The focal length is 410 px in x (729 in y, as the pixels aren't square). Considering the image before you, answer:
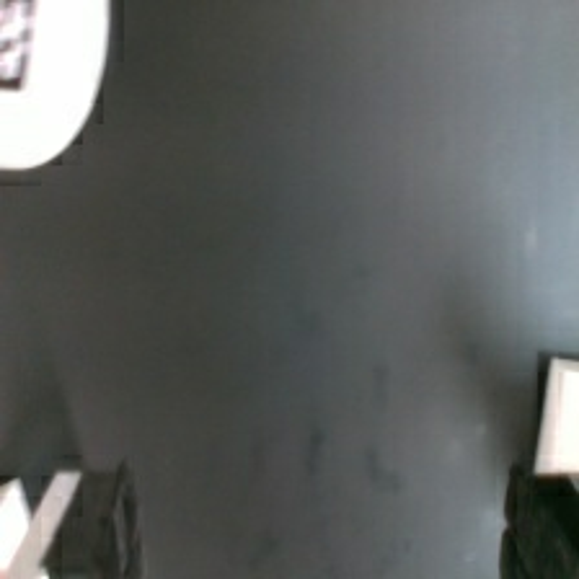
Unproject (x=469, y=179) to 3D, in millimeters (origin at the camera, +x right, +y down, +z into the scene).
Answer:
(84, -28, 197)

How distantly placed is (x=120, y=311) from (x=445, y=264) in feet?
0.52

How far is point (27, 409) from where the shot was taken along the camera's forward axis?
200 millimetres

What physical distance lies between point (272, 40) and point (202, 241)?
6.1 cm

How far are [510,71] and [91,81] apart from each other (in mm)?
187

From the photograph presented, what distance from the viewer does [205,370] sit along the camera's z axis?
20.3 centimetres

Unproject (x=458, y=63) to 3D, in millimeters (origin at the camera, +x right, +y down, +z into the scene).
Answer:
(76, -57, 188)

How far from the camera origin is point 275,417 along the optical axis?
20.9 centimetres

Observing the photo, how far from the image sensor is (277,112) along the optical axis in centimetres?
18.6

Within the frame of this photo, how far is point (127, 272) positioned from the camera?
19.3 cm

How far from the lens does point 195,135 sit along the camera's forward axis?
0.19 m

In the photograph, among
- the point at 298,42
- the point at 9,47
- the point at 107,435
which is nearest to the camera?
the point at 9,47

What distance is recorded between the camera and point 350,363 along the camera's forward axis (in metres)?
0.21

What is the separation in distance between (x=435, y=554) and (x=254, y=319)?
0.13 meters

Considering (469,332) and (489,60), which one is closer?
(489,60)

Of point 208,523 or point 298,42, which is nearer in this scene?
point 298,42

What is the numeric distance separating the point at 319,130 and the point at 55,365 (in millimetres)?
141

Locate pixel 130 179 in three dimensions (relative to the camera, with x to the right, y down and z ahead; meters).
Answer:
(-0.074, -0.027, 0.187)

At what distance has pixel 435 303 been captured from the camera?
0.673 feet

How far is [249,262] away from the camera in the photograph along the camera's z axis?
0.20 metres

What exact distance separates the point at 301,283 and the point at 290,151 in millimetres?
36

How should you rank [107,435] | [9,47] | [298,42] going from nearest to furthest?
[9,47] → [298,42] → [107,435]

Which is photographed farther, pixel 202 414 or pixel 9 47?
pixel 202 414
